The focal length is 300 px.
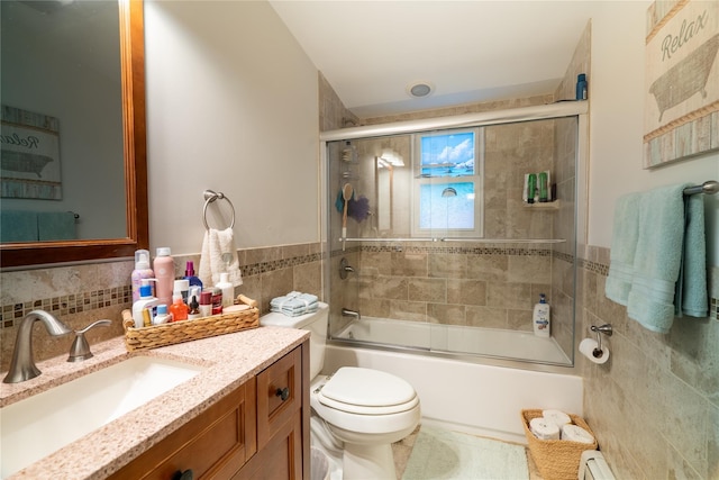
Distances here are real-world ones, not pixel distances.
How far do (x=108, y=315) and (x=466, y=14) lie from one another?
7.08 ft

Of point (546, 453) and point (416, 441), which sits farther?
point (416, 441)

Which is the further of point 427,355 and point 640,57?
point 427,355

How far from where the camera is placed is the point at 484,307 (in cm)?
240

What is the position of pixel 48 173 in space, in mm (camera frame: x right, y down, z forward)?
(-830, -177, 797)

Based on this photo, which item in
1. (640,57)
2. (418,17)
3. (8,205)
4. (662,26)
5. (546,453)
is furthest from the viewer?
(418,17)

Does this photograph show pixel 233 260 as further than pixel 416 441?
No

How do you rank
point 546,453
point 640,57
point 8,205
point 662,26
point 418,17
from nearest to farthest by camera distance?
point 8,205 → point 662,26 → point 640,57 → point 546,453 → point 418,17

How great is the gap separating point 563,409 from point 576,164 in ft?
4.55

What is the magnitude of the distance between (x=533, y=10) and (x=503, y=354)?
2.03 m

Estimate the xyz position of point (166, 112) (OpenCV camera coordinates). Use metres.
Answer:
(-0.71, -0.47, 1.09)

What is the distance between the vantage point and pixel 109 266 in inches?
36.5

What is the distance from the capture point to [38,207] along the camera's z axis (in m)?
0.78

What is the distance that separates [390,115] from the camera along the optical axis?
2674mm

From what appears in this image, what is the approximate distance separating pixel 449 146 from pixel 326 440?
202 centimetres

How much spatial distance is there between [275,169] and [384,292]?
1.46 metres

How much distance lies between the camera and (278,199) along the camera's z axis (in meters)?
1.71

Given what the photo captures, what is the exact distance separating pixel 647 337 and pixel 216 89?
1.93 meters

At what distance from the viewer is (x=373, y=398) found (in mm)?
1316

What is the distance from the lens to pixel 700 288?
771 millimetres

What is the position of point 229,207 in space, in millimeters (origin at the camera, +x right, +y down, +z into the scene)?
(-594, -149, 1365)

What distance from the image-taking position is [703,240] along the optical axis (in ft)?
2.60

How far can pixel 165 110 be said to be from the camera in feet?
3.58
